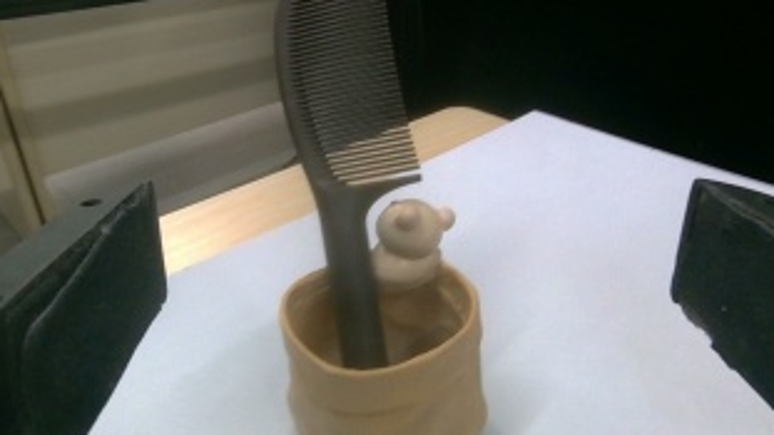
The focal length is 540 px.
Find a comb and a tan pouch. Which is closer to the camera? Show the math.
Comb: at (337, 68), depth ~ 22.4 cm
Tan pouch: at (394, 413), depth ~ 18.7 cm
Depths: 18.7 < 22.4
Closer to the camera: tan pouch
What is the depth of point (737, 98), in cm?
72.9
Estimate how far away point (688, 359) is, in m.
0.279
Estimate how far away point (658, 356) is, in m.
0.280
